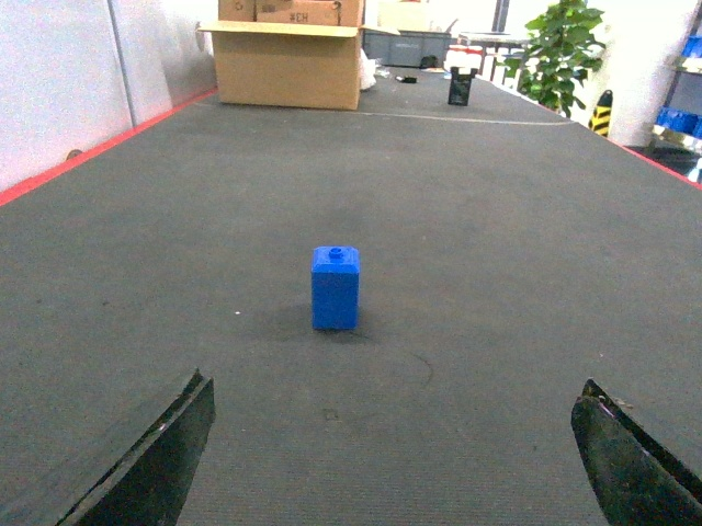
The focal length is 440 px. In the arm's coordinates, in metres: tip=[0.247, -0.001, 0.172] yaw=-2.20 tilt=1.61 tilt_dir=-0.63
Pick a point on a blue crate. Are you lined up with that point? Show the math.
Blue crate: pixel (335, 263)
Where the gripper would land if lowered straight down: below the image
Error right in the image ≈ -0.025 m
Error up in the image ≈ 0.298 m
Image right, in the arm's axes = (cos(yaw), sin(yaw)) = (cos(-2.20), sin(-2.20)) = (-0.589, -0.808)
Image up, in the arm's axes = (-sin(yaw), cos(yaw)) = (0.808, -0.589)
Move = error right × image right + error up × image up = -0.025 × (-0.589, -0.808) + 0.298 × (0.808, -0.589) = (0.256, -0.155) m
Target = tip + move = (0.247, -0.001) + (0.256, -0.155) = (0.503, -0.156) m
Length of the move = √(0.256² + (-0.155)²) = 0.299 m
Lined up (within 0.02 m)? 0.299 ≥ 0.02, so no
